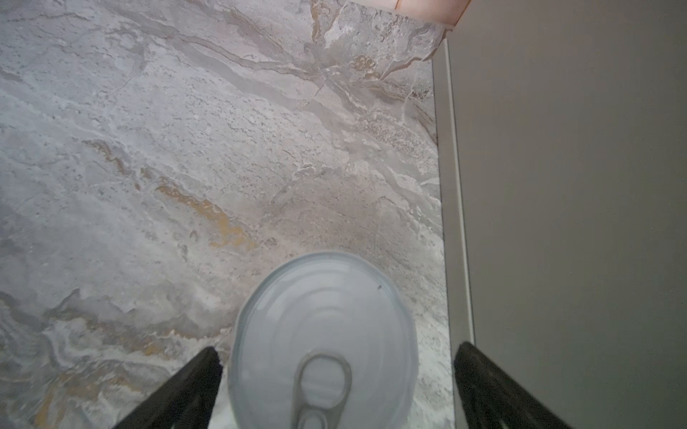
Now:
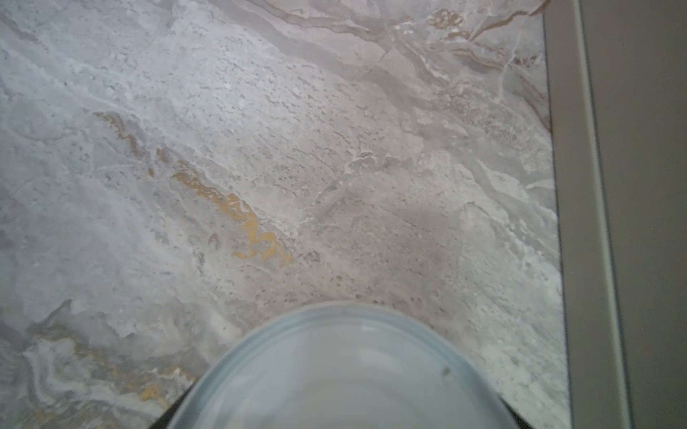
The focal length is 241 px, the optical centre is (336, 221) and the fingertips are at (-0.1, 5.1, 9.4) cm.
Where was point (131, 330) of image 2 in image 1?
[132, 306]
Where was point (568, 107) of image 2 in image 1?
[444, 128]
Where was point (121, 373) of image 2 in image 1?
[127, 338]
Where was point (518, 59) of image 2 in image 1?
[415, 93]
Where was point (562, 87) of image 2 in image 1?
[443, 112]
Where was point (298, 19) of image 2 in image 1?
[250, 62]
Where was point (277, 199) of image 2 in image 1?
[241, 202]
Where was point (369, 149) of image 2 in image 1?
[310, 162]
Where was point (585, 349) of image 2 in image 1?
[454, 286]
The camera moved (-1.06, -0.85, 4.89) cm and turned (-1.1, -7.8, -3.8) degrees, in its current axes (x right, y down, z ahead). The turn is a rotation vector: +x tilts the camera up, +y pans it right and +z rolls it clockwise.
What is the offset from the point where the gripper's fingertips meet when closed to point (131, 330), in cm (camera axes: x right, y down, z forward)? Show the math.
Same point in image 1: (132, 306)
Lens distortion: small
Without the rotation = (132, 306) rotated by (1.1, 7.8, 3.8) degrees = (179, 282)
Shift in x = 179 - 131 = 48 px
Pixels from centre = 179 - 336 = -157 px
Depth = (focal length * move right - pixels from centre * move ahead) / shift = (241 * (-1.06) - (-157) * 4.89) / 48 = (-255.46 - (-767.73)) / 48 = 512.27 / 48 = 10.7 cm
Right of the camera ≈ -9.1 cm
Down from the camera ≈ 4.5 cm
From the fingertips = (right, down, depth) - fingertips = (-9.1, 4.5, 10.7) - (-0.1, 5.1, 9.4) = (-9.0, -0.6, 1.3) cm
If I closed now, would that point be between the fingertips? no
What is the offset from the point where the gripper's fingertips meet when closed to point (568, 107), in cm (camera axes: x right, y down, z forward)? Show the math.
Same point in image 1: (444, 128)
Lens distortion: small
Without the rotation = (444, 128) rotated by (1.1, 7.8, 3.8) degrees = (494, 124)
Shift in x = 494 - 568 = -74 px
Pixels from centre = 494 - 336 = 158 px
Depth = (focal length * move right - pixels from centre * move ahead) / shift = (241 * (-1.06) - 158 * 4.89) / (-74) = (-255.46 - 772.62) / (-74) = -1028.08 / (-74) = 13.9 cm
Right of the camera ≈ 13.4 cm
Down from the camera ≈ -6.1 cm
From the fingertips = (right, down, depth) - fingertips = (13.4, -6.1, 13.9) - (-0.1, 5.1, 9.4) = (13.5, -11.2, 4.5) cm
If I closed now, would that point be between the fingertips? no
